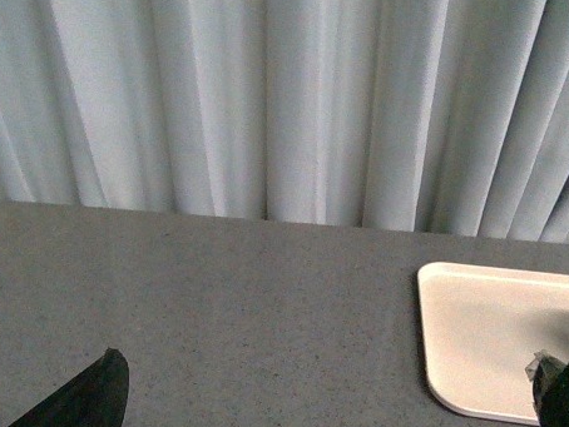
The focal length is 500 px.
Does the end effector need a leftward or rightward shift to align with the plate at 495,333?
right

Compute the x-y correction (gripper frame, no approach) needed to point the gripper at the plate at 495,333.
0.199m right / 0.230m down

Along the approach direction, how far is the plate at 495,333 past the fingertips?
about 0.306m

